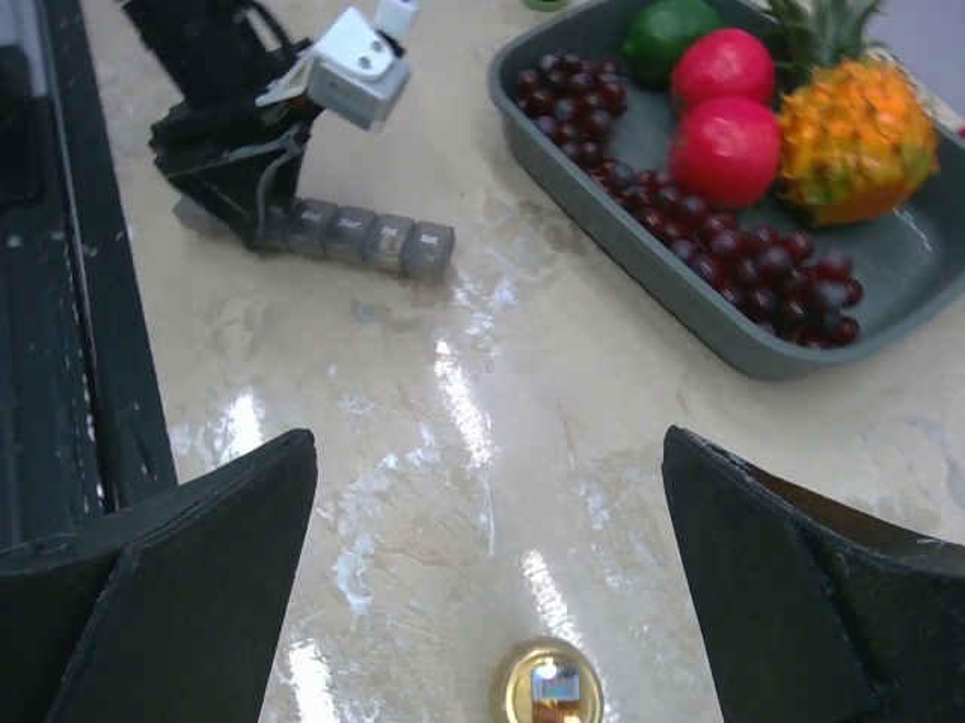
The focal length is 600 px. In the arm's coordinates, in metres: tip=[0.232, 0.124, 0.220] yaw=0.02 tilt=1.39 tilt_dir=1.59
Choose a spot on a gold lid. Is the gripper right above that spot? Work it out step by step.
Gold lid: at (537, 655)
Spot straight below the gripper: (479, 585)
Error right in the image ≈ 0.023 m
Error up in the image ≈ -0.041 m
Image right, in the arm's axes = (cos(yaw), sin(yaw)) = (cos(0.02), sin(0.02)) = (1.000, 0.020)
Image up, in the arm's axes = (-sin(yaw), cos(yaw)) = (-0.020, 1.000)
Move = error right · image right + error up · image up = 0.023 · (1.000, 0.020) + (-0.041) · (-0.020, 1.000) = (0.024, -0.041) m
New position = tip + move = (0.232, 0.124) + (0.024, -0.041) = (0.256, 0.083) m
Length of the move = √(0.024² + (-0.041)²) = 0.048 m
Lined up (within 0.02 m)? 0.048 ≥ 0.02, so no
